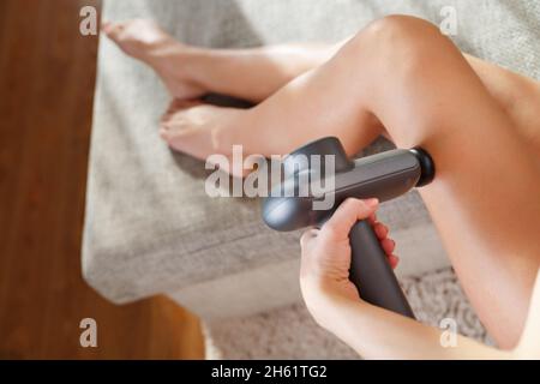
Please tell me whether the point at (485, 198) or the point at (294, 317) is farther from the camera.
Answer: The point at (294, 317)
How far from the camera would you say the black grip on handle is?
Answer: 1.16 m
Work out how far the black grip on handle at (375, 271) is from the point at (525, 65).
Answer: 0.38 m
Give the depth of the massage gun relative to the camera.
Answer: 1.20 m
